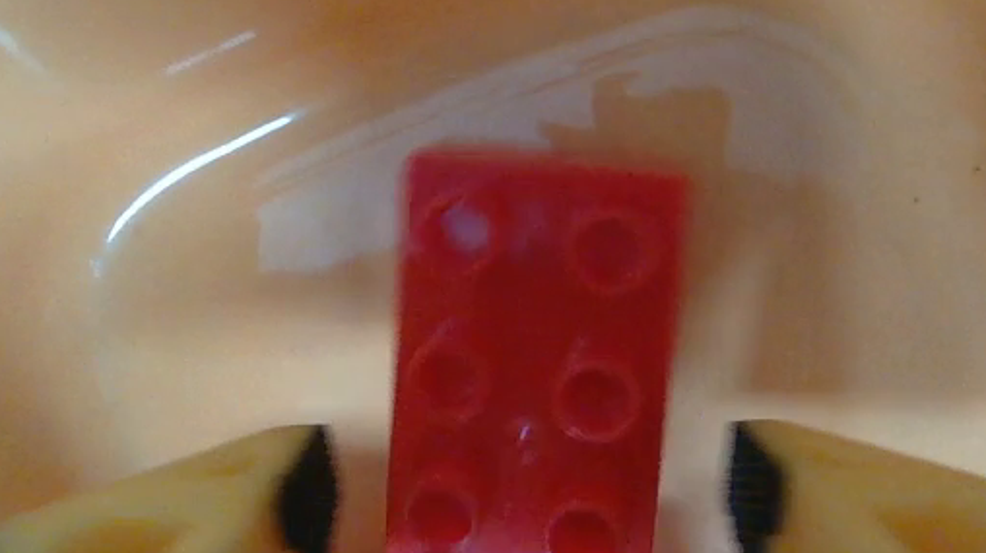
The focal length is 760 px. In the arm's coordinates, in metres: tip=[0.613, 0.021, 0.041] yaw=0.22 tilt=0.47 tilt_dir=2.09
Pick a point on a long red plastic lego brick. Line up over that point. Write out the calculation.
Long red plastic lego brick: at (538, 367)
Going straight down, the gripper lands at: (533, 458)
Gap right in the image ≈ 0.002 m
Gap up in the image ≈ 0.013 m
Image right, in the arm's axes = (cos(yaw), sin(yaw)) = (cos(0.22), sin(0.22)) = (0.976, 0.218)
Image up, in the arm's axes = (-sin(yaw), cos(yaw)) = (-0.218, 0.976)
Move = gap right · image right + gap up · image up = 0.002 · (0.976, 0.218) + 0.013 · (-0.218, 0.976) = (-0.001, 0.013) m
Target = tip + move = (0.613, 0.021) + (-0.001, 0.013) = (0.612, 0.034) m
Length of the move = √((-0.001)² + 0.013²) = 0.013 m
Already lined up (within 0.02 m)? 0.013 < 0.02, so yes
